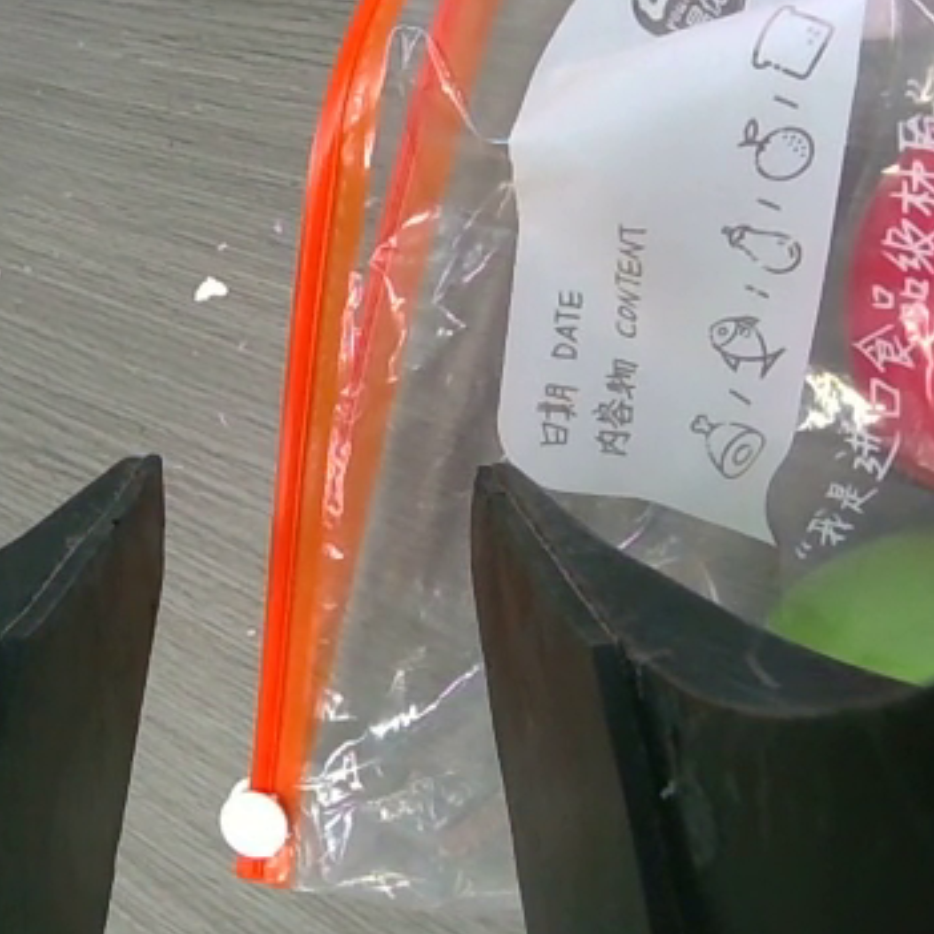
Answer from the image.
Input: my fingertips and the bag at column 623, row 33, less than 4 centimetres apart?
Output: nope
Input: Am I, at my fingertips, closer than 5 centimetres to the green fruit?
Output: nope
